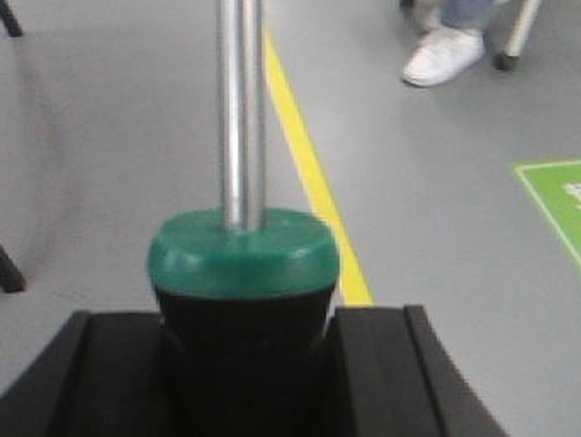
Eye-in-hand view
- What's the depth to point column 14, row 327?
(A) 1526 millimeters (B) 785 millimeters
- A
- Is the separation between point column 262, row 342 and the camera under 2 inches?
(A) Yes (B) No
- B
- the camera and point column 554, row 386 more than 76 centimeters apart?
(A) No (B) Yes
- B
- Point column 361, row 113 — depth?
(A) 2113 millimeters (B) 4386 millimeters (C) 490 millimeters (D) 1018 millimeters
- A
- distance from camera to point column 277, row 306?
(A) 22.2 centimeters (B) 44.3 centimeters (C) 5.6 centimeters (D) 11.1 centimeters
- D
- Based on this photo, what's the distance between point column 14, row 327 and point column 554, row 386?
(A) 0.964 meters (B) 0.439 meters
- A
